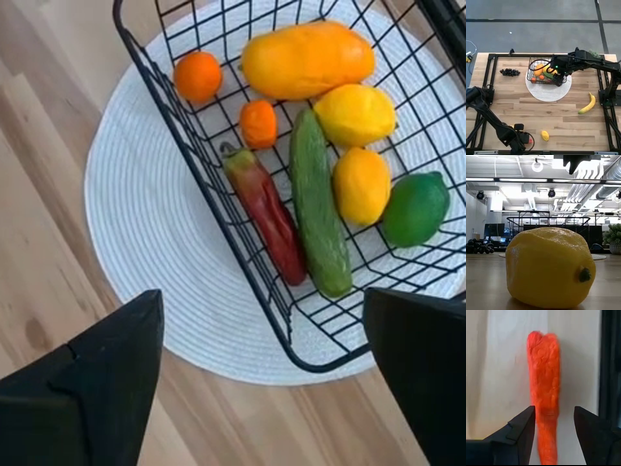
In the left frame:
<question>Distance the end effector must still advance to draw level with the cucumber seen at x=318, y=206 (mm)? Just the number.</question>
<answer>245</answer>
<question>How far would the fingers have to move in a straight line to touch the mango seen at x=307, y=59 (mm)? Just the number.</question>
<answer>293</answer>
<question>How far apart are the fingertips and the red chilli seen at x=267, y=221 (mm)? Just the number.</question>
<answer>252</answer>
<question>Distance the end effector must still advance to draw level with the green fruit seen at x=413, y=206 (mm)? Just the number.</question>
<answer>242</answer>
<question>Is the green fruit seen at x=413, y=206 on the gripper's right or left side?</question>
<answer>right</answer>
